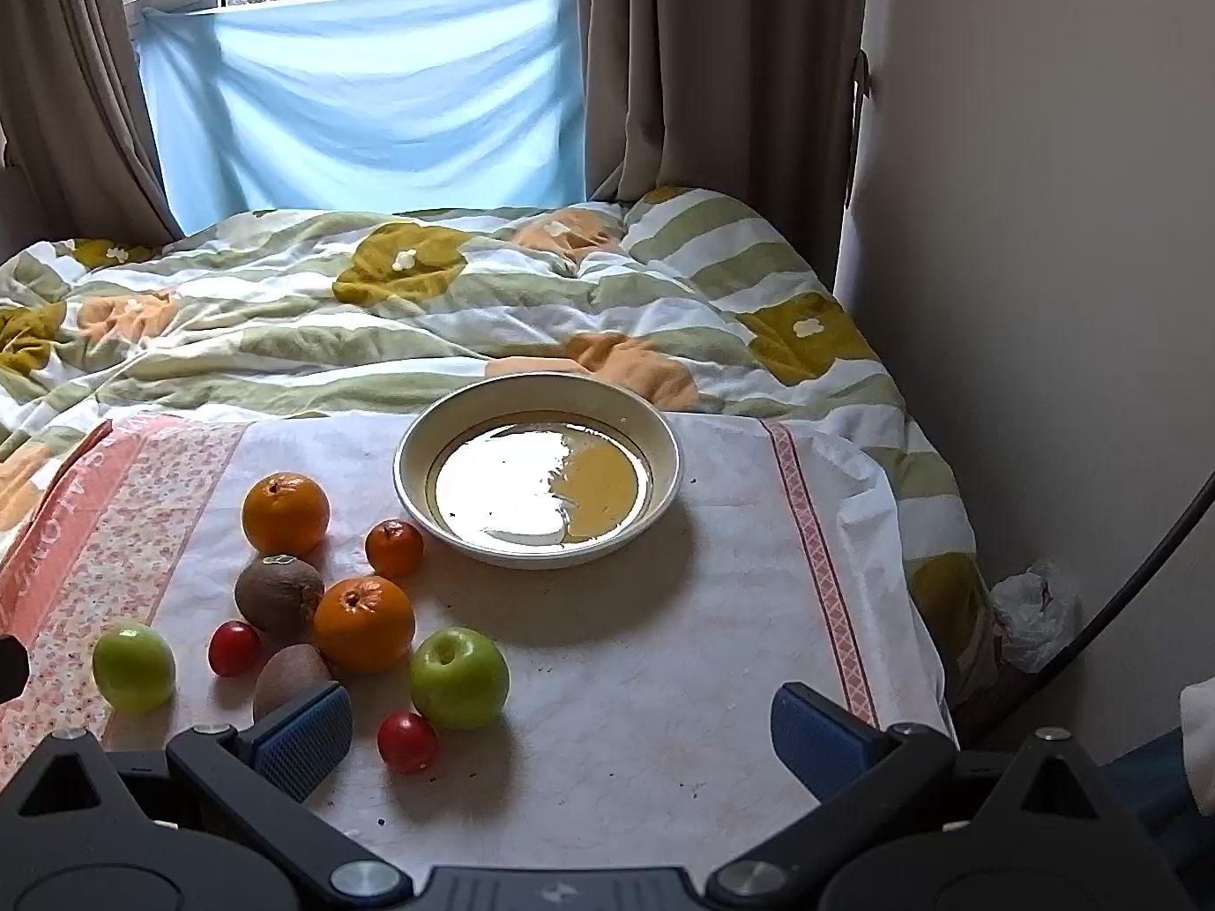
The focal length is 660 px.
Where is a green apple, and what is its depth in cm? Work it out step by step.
Location: (456, 668)
Edges: (459, 627), (459, 728)
Size in the image = 728 - 627 = 101 px
Physical size ≈ 5.2 cm
Depth = focal length × physical size / size in the image = 660 × 5.2 / 101 = 34.0 cm
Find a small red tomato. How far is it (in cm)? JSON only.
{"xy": [406, 740], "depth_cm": 31.7}
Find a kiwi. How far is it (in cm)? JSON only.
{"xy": [279, 589], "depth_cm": 36.8}
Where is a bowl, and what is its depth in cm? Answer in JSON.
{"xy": [637, 466], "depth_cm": 48.0}
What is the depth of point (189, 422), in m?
0.563
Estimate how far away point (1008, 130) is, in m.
0.683
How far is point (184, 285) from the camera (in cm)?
110.4
